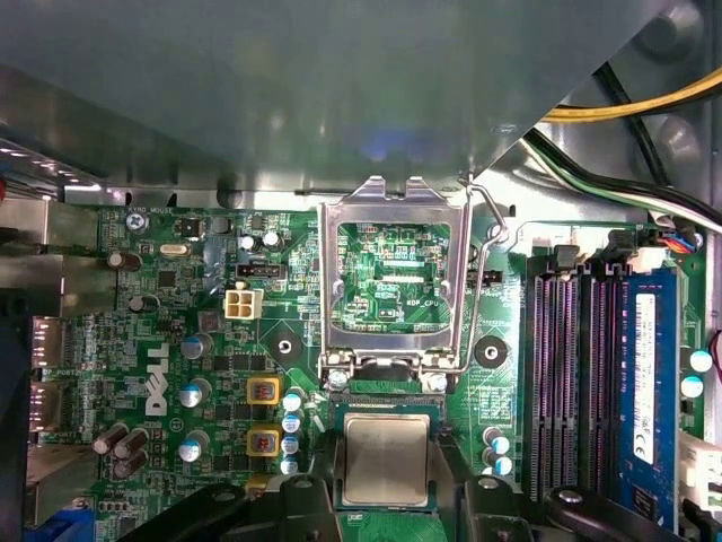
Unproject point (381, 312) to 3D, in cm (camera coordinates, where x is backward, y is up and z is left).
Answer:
(-16.2, -1.3, -0.7)

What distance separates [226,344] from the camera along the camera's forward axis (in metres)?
0.162

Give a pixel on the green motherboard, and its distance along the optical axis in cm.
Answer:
[216,374], 16.1 cm

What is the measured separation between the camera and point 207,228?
163 mm

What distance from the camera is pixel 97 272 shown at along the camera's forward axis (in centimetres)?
15.1

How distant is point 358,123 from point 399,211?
47mm

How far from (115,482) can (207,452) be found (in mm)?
35

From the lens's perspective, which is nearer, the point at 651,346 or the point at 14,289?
the point at 14,289

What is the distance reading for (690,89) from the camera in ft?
0.396

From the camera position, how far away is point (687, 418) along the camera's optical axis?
0.162m

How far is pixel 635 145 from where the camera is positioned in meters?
0.175

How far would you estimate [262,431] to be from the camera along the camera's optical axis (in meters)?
0.153

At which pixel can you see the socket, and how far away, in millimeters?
(387,400), 159 millimeters

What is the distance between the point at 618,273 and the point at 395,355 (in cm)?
8.1

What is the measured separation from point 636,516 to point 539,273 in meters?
0.083

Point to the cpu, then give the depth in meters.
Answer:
[387, 451], 0.155 meters

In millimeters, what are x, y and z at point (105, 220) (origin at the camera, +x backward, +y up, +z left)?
(-163, 20, 94)

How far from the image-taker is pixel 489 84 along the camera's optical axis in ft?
0.249

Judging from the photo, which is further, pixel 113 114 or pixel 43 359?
pixel 43 359

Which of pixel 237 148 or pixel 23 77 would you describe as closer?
pixel 23 77
